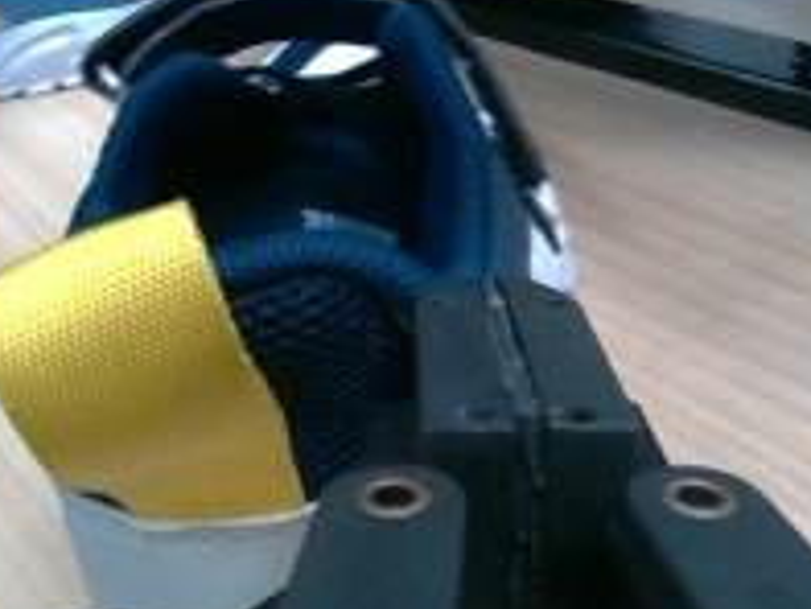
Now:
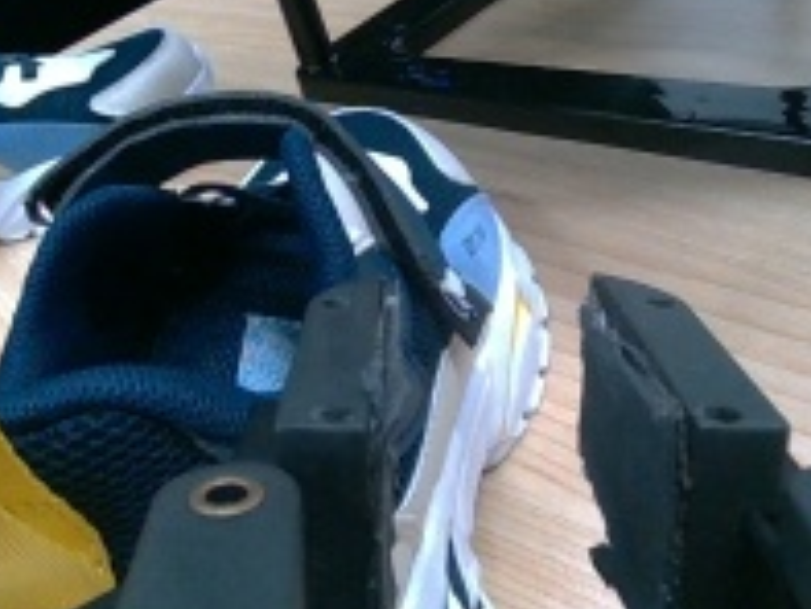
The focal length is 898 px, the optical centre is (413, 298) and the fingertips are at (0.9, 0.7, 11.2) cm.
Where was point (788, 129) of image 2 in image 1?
out of view
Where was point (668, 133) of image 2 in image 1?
[705, 77]
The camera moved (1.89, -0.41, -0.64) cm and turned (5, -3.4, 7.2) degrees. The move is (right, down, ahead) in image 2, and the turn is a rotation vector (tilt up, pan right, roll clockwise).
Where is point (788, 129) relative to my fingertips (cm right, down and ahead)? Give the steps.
Match in image 1: out of view, so can't triangulate
Estimated depth ≈ 26.7 cm
Right of the camera = (x − centre x) × depth / focal length = (788 − 413) × 26.7 / 898 = 11.1 cm
Down from the camera = (y − centre y) × depth / focal length = (129 − 298) × 26.7 / 898 = -5.0 cm
Offset = (right, down, depth) − fingertips = (11.1, -5.0, 26.7) − (0.9, 0.7, 11.2) = (10.2, -5.7, 15.5) cm
Between the fingers? no
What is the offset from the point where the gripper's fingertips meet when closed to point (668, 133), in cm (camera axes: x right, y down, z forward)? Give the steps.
Match in image 1: (705, 77)
Lens distortion: small
Corrected for the turn = (705, 77) rotated by (-5, 3.4, -7.2) degrees = (733, 117)
Shift in x = 733 − 668 = 65 px
Pixels from centre = 733 − 413 = 320 px
Depth = (focal length × move right − pixels from centre × move ahead) / shift = (898 × 1.89 − 320 × (-0.64)) / 65 = (1697.22 − (-204.8)) / 65 = 1902.02 / 65 = 29.3 cm
Right of the camera = (x − centre x) × depth / focal length = (668 − 413) × 29.3 / 898 = 8.3 cm
Down from the camera = (y − centre y) × depth / focal length = (133 − 298) × 29.3 / 898 = -5.4 cm
Offset = (right, down, depth) − fingertips = (8.3, -5.4, 29.3) − (0.9, 0.7, 11.2) = (7.4, -6.1, 18.1) cm
Between the fingers? no
